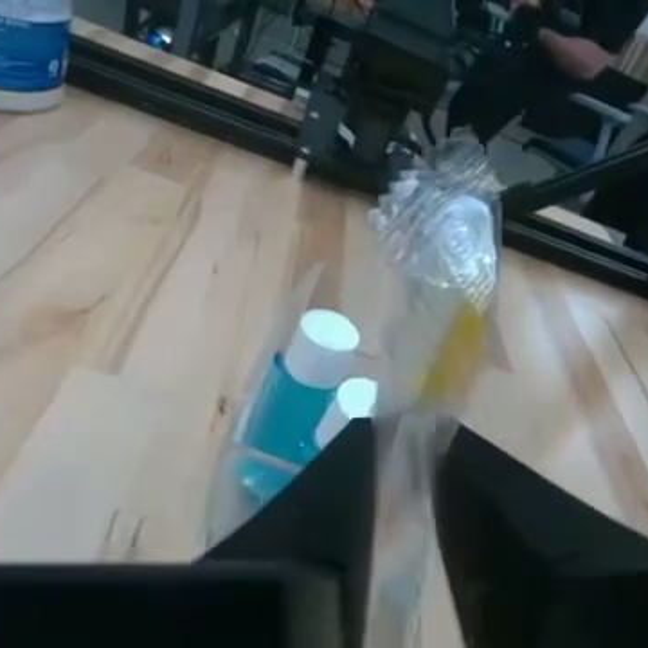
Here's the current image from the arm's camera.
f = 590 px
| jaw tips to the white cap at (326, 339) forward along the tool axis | 0.10 m. |
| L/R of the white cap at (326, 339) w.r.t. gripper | Left. |
